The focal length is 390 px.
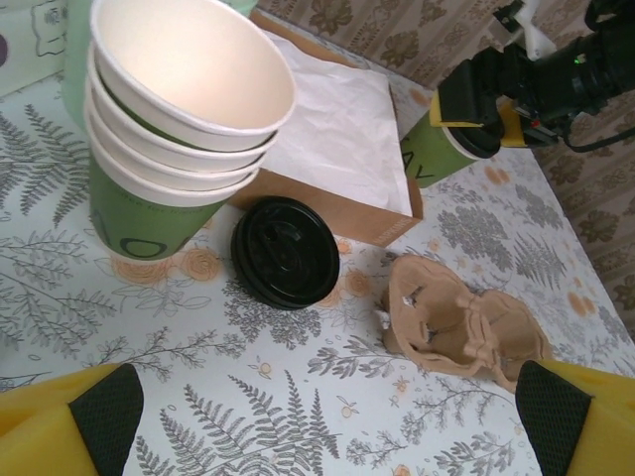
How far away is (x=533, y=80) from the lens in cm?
34.3

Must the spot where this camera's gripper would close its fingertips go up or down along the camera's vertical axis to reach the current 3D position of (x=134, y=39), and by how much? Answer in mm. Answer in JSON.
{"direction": "up", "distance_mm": 125}

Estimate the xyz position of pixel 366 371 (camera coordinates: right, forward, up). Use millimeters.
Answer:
(38, 324, -112)

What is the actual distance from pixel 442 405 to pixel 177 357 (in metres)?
0.239

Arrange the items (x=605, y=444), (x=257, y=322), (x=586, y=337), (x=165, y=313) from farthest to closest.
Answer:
(x=586, y=337) → (x=257, y=322) → (x=165, y=313) → (x=605, y=444)

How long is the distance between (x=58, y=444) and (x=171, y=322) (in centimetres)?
20.0

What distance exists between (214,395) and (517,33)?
41.0 centimetres

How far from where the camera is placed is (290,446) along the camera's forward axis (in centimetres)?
26.1

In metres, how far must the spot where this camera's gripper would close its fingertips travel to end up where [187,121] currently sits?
0.106

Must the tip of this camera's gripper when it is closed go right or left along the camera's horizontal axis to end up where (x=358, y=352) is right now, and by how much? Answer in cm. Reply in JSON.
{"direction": "right", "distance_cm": 3.0}

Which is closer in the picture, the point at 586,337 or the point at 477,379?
the point at 477,379

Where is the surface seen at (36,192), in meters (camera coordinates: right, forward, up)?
(-0.188, 0.252, 0.030)

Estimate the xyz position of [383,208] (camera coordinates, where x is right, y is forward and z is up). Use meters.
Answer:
(0.057, 0.350, 0.027)

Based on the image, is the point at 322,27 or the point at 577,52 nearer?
the point at 577,52

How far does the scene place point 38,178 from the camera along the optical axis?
257 mm

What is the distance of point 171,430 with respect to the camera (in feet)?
0.750

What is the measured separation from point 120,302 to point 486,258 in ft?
1.439

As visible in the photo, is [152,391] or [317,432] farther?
[317,432]

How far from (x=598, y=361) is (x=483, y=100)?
0.432 meters

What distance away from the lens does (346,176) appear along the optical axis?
360 millimetres

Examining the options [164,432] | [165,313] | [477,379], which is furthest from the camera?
[477,379]

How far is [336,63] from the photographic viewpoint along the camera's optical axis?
1.457 ft

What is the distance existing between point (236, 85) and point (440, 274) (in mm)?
256

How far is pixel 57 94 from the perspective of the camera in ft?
0.963

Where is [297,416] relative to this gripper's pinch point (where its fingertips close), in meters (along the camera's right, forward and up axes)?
(-0.019, 0.180, -0.092)

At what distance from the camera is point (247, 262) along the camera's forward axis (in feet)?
0.893

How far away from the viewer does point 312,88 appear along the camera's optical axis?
404mm
